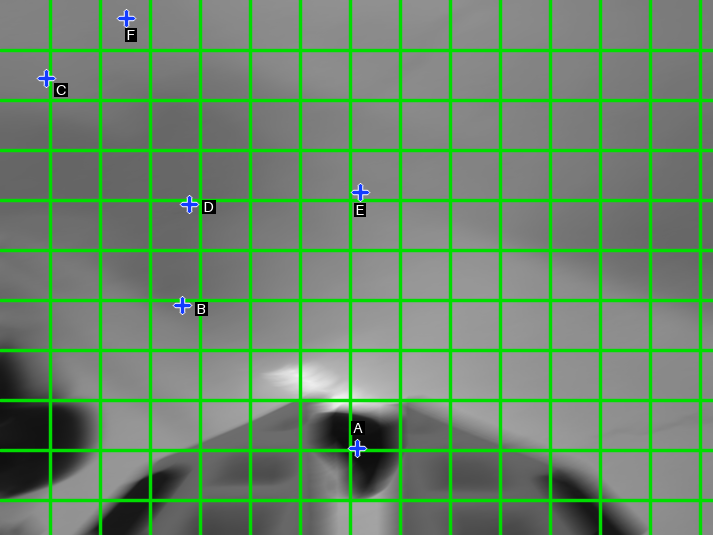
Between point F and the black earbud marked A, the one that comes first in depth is the black earbud marked A.
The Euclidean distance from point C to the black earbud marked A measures 30cm.
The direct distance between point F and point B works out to 16cm.
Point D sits 23cm from the camera.
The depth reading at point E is 19cm.
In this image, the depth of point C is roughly 27cm.
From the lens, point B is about 23cm away.
